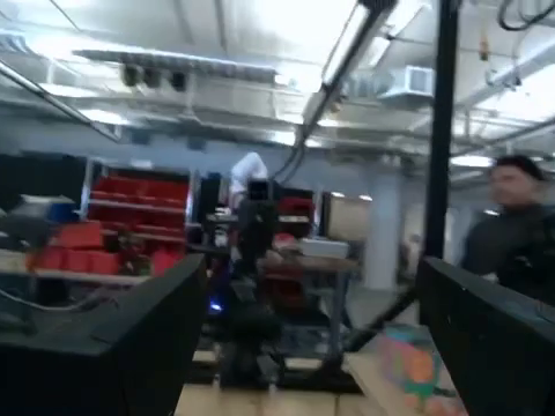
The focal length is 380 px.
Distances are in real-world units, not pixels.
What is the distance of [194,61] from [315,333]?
2927mm

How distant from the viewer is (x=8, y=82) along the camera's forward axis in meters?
4.525

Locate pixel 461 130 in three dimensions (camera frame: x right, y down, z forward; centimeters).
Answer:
(233.4, -98.8, 466.2)

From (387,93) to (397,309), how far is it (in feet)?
11.522

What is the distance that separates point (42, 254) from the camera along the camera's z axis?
2350 millimetres

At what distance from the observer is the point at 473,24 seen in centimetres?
314.5

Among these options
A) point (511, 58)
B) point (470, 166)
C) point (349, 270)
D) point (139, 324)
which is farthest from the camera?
point (470, 166)

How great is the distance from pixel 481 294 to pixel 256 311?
0.687 m

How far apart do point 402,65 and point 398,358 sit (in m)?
3.977

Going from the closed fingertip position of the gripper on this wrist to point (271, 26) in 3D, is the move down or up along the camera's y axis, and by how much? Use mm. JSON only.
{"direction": "up", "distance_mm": 1681}

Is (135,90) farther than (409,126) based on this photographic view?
No

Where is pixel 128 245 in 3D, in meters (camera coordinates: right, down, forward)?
(-0.982, 0.249, 2.495)

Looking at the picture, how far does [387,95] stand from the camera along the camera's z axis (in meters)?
3.866

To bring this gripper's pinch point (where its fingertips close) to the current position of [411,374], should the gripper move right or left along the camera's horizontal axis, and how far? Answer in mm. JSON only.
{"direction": "right", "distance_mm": 122}

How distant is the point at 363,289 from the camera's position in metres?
4.994

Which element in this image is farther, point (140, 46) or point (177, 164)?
point (177, 164)

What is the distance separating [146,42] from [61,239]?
94.58 inches

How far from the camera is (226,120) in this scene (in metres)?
4.968

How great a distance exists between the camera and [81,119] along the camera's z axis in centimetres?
490.2

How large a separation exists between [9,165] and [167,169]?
70.32 inches

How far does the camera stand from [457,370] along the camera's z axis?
8.7 cm

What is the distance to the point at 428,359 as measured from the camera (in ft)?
1.172

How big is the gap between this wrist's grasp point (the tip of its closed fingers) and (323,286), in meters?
2.591

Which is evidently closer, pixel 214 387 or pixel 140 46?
pixel 214 387

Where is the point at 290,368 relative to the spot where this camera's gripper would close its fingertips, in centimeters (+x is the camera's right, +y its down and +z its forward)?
(1.6, 32.7, 69.8)

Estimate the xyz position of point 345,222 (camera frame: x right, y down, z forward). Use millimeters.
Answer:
(938, 200, 5167)

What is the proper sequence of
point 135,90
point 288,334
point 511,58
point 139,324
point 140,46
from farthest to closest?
point 135,90 > point 140,46 > point 511,58 > point 288,334 > point 139,324
